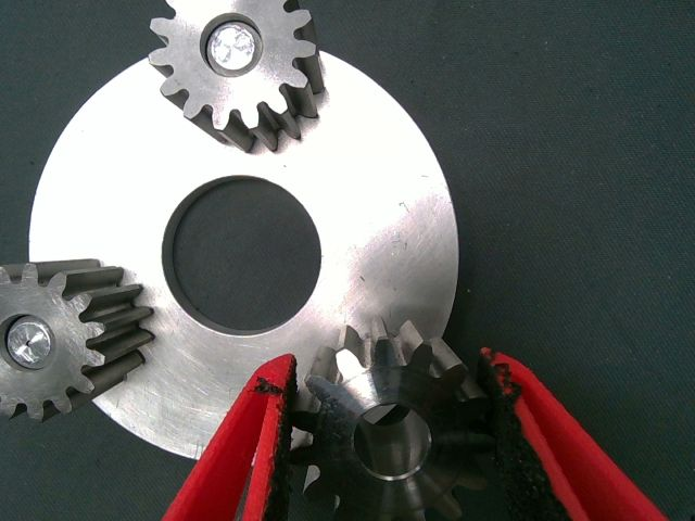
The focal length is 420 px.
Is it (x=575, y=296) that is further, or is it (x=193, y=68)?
(x=575, y=296)

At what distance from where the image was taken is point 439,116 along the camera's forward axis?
13.8 centimetres

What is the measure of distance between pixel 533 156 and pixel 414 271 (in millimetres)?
56

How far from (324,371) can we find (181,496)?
3.4 cm

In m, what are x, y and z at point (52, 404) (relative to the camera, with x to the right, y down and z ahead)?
(-0.082, 0.041, 0.112)

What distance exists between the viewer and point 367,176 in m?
0.131

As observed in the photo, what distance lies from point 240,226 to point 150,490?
3.83 inches

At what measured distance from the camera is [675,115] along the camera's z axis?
13.8cm

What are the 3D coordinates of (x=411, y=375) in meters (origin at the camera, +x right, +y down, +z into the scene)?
(0.011, 0.024, 0.082)

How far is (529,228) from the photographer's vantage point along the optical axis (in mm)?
140

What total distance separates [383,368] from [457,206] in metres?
0.074

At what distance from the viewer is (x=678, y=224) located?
0.140 m

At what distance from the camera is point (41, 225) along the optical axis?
0.430 feet

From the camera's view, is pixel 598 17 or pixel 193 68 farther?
pixel 598 17

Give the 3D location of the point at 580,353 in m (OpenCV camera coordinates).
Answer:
(0.077, 0.034, 0.142)

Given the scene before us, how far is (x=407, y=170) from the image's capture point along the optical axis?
0.430ft

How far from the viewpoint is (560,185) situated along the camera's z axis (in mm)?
139

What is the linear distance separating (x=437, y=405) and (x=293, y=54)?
3.49 inches

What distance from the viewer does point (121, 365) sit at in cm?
12.2
